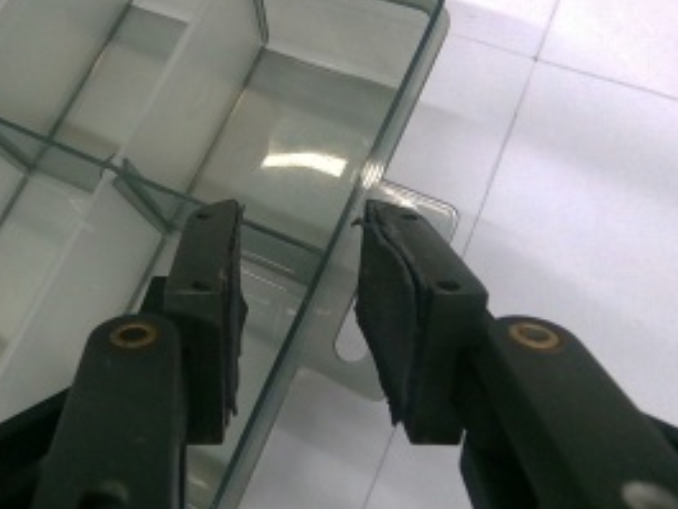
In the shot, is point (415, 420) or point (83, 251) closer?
point (415, 420)

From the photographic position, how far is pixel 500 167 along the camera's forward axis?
15.5 centimetres

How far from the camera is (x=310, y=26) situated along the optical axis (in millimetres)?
155

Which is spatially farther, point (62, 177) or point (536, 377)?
point (62, 177)

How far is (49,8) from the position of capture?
0.448 ft

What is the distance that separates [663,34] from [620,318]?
0.269ft

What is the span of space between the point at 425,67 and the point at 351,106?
0.132 ft

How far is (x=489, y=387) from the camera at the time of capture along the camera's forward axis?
0.07m

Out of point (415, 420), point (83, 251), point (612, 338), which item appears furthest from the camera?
point (612, 338)

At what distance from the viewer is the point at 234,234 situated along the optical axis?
0.291 feet

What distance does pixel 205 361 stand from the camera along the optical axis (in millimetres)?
74

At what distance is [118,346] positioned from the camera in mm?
65

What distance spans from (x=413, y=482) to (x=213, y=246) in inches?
3.28

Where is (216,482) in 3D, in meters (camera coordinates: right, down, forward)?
(-0.030, 0.055, 0.132)

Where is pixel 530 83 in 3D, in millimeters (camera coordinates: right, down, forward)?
(52, -48, 162)

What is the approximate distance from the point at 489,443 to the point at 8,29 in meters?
0.14

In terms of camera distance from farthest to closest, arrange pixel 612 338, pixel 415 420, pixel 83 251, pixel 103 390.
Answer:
1. pixel 612 338
2. pixel 83 251
3. pixel 415 420
4. pixel 103 390

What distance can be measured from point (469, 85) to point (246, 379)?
101mm

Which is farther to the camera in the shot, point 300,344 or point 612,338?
point 612,338

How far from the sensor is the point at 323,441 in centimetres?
13.7

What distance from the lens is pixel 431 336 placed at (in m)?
0.08

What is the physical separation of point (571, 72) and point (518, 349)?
118 mm

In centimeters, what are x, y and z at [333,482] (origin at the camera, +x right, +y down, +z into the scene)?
(-0.2, 5.4, 13.5)
